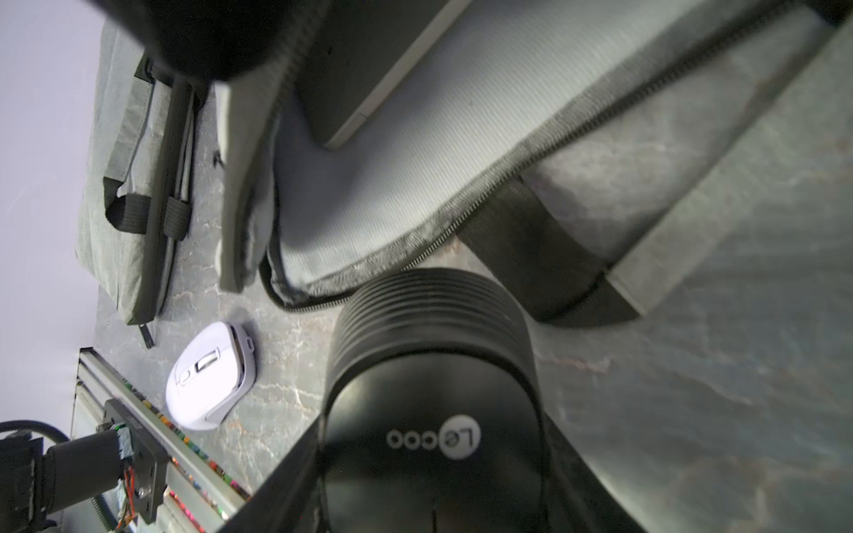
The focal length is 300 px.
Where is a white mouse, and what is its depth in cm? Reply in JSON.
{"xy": [209, 377], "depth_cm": 21.9}
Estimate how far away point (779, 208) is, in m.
0.091
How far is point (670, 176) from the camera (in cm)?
10.4
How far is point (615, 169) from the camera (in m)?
0.112
